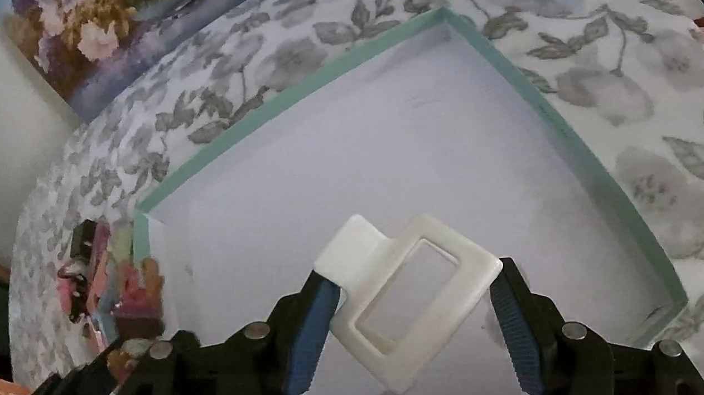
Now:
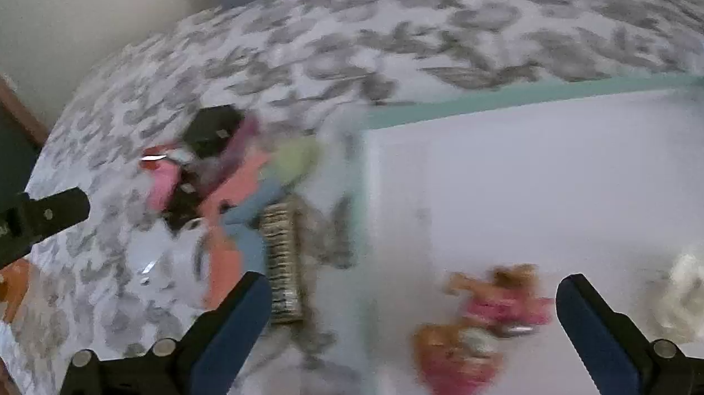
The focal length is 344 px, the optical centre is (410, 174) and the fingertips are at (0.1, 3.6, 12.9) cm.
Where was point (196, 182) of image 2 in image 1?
[84, 286]
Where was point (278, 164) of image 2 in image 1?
[114, 258]
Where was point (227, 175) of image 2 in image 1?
[94, 275]
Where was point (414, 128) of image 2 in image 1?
[174, 198]
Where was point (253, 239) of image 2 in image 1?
[109, 321]
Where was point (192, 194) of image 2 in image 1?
[80, 297]
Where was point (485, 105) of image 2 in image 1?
[210, 155]
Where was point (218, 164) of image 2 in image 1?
[90, 268]
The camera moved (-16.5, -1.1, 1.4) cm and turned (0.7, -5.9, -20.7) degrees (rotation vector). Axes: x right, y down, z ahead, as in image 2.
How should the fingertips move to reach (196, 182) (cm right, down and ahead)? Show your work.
In image 1: (84, 286)
Lens distortion: too large to triangulate
Depth: about 25.0 cm
Right of the camera: about -18.1 cm
Down from the camera: about 0.7 cm
From the fingertips = (right, down, depth) - fingertips = (-18.1, 0.7, 25.0) - (0.1, 3.6, 12.9) = (-18.2, -2.9, 12.1) cm
If I closed now, would that point be between the fingertips? no
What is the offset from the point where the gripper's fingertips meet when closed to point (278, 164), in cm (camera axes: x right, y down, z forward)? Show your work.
In image 1: (114, 258)
Lens distortion: too large to triangulate
Depth: about 23.5 cm
Right of the camera: about -9.5 cm
Down from the camera: about -0.7 cm
From the fingertips = (right, down, depth) - fingertips = (-9.5, -0.7, 23.5) - (0.1, 3.6, 12.9) = (-9.6, -4.3, 10.6) cm
If I closed now, would that point be between the fingertips? no
